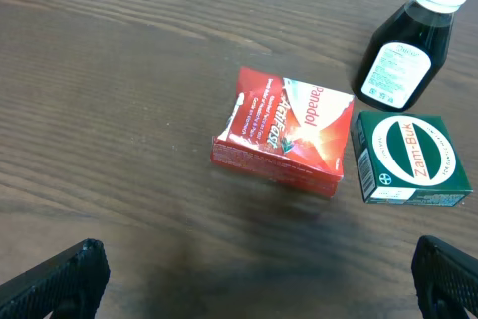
### Robot, how far are your fingertips from the green Zam-Buk box near column 410, row 164? I need it in centimeters.
Approximately 15.7 cm

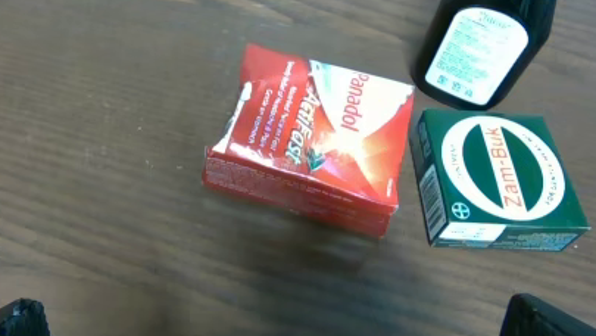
### Robot, how far are your fingertips from the green Zam-Buk box near column 498, row 189? I need it in centimeters.
Approximately 15.7 cm

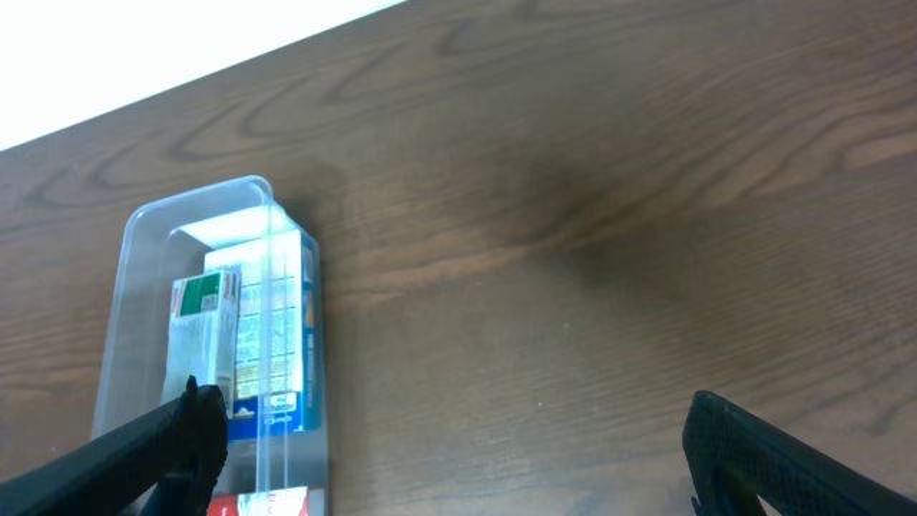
### Robot, how far are your fingertips from the container near column 224, row 215? I need it in centimeters.
Approximately 36.2 cm

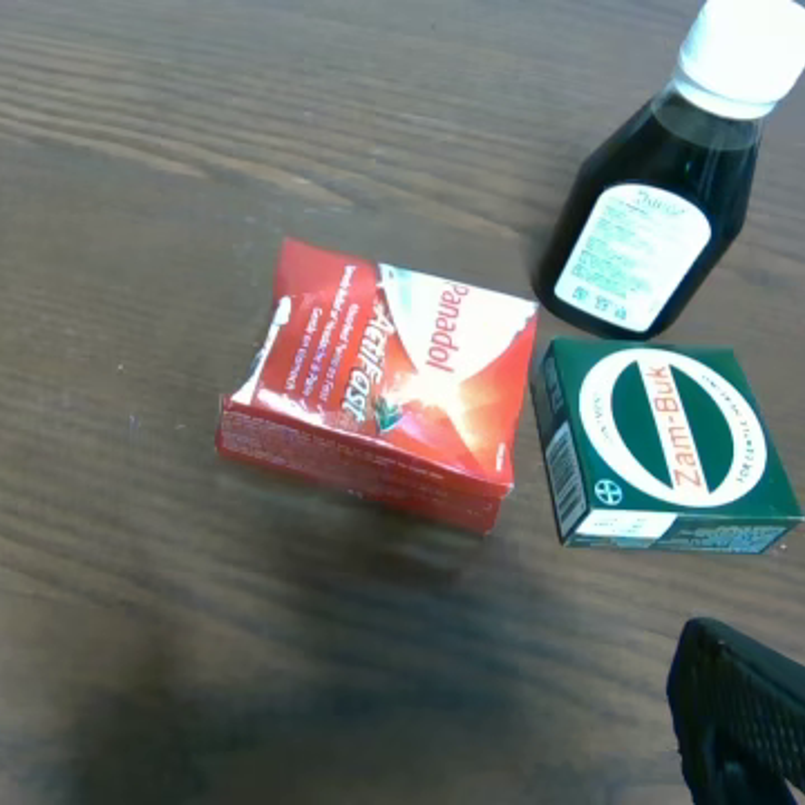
### Robot, how far are your fingertips from the red Panadol box near column 376, row 403? I need it in centimeters.
Approximately 11.8 cm

